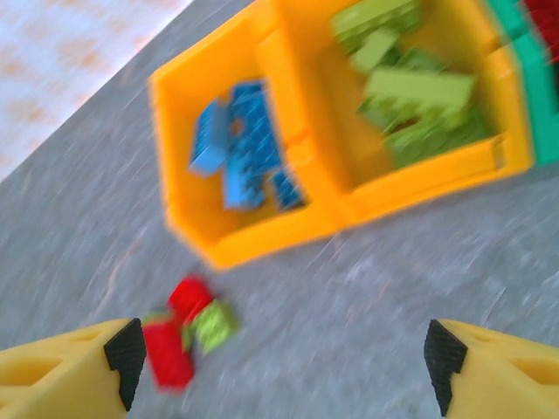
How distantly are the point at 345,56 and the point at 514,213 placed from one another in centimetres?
18.1

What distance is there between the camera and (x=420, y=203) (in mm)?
252

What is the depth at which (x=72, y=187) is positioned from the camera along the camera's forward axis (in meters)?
0.487

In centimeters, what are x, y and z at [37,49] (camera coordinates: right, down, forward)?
(-31.7, -20.3, 43.6)

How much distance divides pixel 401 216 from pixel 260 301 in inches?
5.67

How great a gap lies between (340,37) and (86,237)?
0.399 meters

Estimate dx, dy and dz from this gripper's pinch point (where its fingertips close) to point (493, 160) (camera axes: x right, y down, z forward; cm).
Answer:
(12.3, -6.3, 10.6)

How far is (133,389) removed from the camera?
8.8 cm

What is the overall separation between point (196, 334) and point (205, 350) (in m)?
0.019

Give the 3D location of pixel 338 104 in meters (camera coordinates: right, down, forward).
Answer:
(0.047, -0.088, 0.292)

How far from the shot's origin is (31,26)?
1.342ft

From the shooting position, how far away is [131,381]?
0.087 meters

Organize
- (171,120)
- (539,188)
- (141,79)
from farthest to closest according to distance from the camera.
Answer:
1. (141,79)
2. (171,120)
3. (539,188)

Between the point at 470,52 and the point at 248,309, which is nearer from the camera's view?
the point at 470,52

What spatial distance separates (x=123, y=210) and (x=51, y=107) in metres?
0.246

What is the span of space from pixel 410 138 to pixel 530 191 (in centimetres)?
8.4

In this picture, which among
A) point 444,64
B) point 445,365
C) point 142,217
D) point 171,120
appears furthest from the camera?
point 142,217

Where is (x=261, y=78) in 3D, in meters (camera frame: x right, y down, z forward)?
(-0.020, -0.118, 0.315)

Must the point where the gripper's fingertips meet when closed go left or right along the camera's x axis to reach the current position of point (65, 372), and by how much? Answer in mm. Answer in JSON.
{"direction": "left", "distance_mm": 41}

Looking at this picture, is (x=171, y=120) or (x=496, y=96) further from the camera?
(x=171, y=120)

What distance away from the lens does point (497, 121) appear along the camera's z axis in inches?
7.64

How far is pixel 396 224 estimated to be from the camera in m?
0.259

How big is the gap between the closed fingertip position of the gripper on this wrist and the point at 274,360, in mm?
222

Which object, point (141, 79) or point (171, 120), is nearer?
point (171, 120)

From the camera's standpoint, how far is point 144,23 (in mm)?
447

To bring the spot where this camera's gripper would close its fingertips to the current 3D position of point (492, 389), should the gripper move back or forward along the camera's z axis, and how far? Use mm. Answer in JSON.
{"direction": "back", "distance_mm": 28}

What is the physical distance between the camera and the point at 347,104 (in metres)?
0.288
